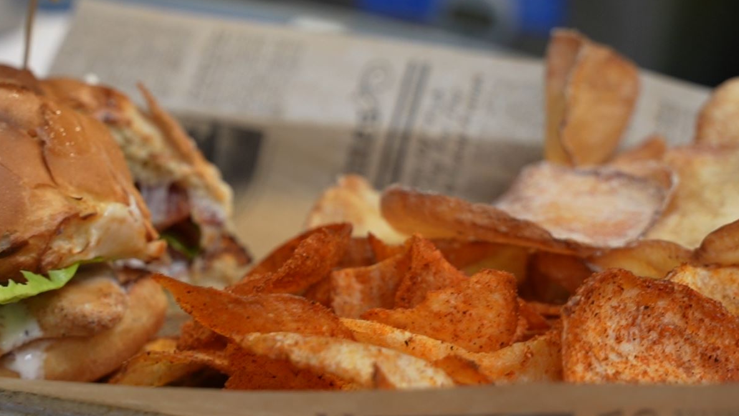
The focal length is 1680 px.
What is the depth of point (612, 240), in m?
0.457
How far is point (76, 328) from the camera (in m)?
0.440
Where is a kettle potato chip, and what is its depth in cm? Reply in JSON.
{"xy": [349, 362], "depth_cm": 37.2}
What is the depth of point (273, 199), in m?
0.605
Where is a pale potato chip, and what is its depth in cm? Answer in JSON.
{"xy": [528, 231], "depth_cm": 45.3}
